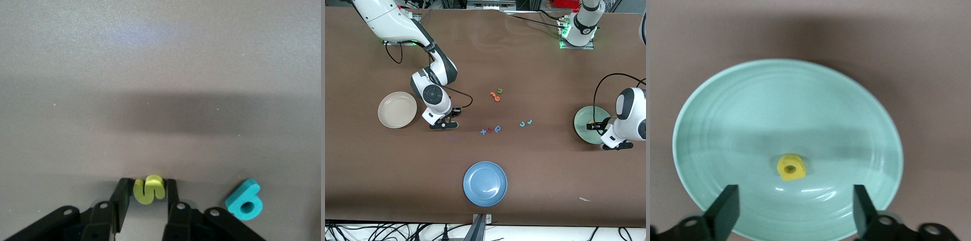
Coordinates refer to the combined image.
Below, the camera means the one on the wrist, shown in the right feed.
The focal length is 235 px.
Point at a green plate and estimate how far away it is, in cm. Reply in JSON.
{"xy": [736, 114], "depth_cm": 20.7}
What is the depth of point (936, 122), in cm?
20.6
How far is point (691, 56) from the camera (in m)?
0.193
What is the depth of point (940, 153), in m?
0.219
